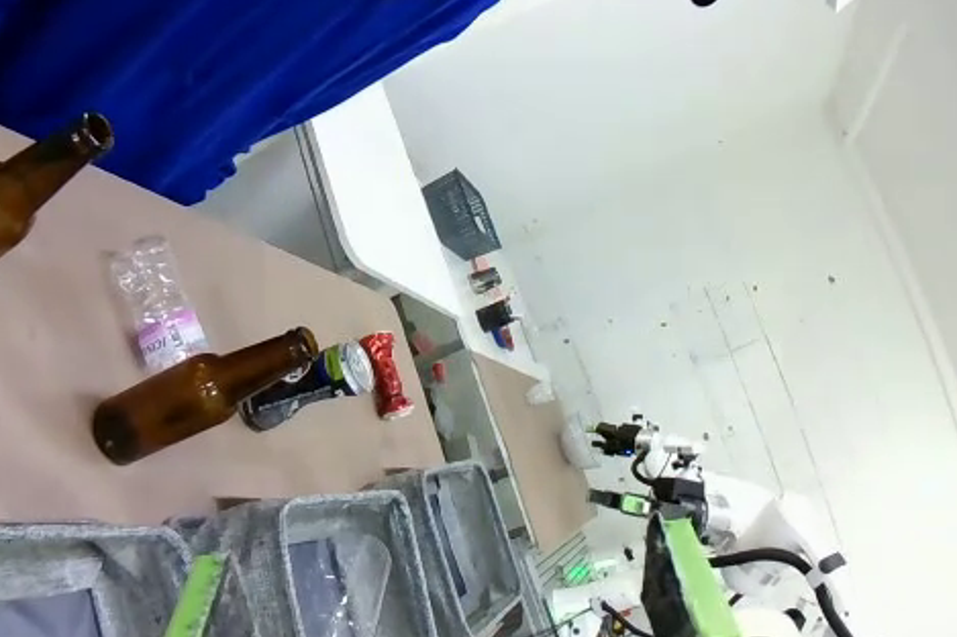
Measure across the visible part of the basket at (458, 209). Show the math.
Real size: about 26.7 cm
Opposite edges: (444, 176), (476, 256)
Apparent size = sqrt((476 - 444)^2 + (256 - 176)^2) = 86 px
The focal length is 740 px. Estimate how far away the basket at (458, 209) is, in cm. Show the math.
Depth = focal length * real size / apparent size = 740 * 26.7 / 86 = 229.7 cm
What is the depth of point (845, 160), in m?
3.193
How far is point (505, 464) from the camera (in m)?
1.977
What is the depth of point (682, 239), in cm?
347.4
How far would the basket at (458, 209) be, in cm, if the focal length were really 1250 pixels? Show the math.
Depth = focal length * real size / apparent size = 1250 * 26.7 / 86 = 388.1 cm
